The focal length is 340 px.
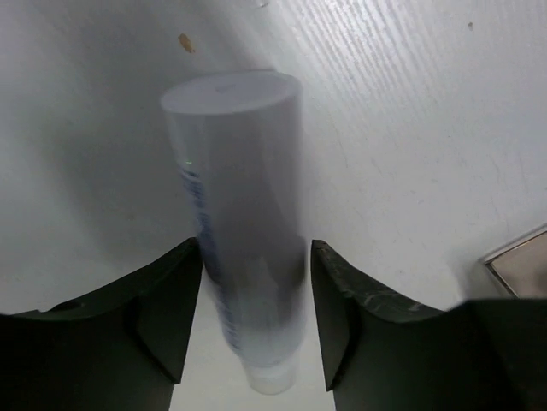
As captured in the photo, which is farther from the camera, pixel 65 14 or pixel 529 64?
pixel 529 64

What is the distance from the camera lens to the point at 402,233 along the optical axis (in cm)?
17.2

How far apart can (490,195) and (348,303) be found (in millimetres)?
125

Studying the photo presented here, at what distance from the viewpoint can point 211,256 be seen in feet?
0.407

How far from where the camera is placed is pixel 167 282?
0.103 m

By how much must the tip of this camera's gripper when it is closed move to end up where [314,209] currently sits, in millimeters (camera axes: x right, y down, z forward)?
(27, -16, 9)

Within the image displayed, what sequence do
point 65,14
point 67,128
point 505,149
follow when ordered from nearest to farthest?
1. point 65,14
2. point 67,128
3. point 505,149

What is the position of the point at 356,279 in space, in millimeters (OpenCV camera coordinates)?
(26, 20, 96)

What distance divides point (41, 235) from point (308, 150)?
12.8 centimetres

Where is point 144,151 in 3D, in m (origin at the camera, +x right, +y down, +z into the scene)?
(-0.049, -0.023, 0.135)

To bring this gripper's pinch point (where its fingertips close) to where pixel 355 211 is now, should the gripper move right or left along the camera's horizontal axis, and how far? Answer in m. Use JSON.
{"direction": "right", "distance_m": 0.048}

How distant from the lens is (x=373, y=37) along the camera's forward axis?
11.8 centimetres

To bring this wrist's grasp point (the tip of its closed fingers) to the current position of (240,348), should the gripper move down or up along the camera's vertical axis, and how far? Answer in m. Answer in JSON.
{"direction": "down", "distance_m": 0.046}

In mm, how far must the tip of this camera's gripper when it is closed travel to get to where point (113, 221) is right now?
66

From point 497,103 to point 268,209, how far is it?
0.349 ft

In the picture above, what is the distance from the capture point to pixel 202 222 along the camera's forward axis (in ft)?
0.379

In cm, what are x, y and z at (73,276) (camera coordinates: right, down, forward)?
(-9.9, 3.5, 16.9)

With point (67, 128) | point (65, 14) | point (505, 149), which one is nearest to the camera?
point (65, 14)

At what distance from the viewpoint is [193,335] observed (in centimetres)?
20.5

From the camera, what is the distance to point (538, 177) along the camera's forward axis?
0.159 metres

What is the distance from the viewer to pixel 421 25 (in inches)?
4.60

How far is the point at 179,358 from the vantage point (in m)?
0.118

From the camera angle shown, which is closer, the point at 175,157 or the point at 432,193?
the point at 175,157

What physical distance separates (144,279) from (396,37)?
0.117 metres

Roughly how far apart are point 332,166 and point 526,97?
8.2 cm

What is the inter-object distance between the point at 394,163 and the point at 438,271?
82 millimetres

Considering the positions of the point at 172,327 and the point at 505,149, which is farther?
the point at 505,149
